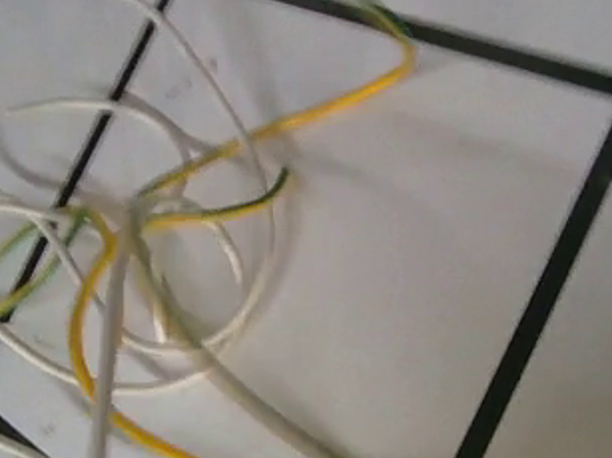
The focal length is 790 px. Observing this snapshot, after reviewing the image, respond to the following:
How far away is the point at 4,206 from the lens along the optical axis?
0.573 ft

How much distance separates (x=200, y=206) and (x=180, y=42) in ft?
0.119

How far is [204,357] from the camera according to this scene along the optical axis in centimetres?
13.9

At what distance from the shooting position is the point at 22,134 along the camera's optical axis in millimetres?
179

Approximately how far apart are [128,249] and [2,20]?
7.8 cm

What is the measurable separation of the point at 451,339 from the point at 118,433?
0.213 ft

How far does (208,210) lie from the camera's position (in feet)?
0.480

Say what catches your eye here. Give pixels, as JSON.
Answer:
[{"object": "cables", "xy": [82, 283]}]

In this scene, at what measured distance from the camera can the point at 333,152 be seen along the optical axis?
0.448ft

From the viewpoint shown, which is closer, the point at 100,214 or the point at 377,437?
the point at 377,437

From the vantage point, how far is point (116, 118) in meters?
0.166

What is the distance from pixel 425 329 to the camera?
0.120 meters

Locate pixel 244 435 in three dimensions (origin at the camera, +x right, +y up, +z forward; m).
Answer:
(-0.010, -0.034, 0.131)

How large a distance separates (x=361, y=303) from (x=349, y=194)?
19 mm

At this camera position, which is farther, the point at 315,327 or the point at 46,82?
the point at 46,82

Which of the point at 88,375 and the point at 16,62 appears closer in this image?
the point at 88,375

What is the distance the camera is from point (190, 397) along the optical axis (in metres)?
0.138

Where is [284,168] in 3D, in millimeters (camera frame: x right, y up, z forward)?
(-4, 11, 141)
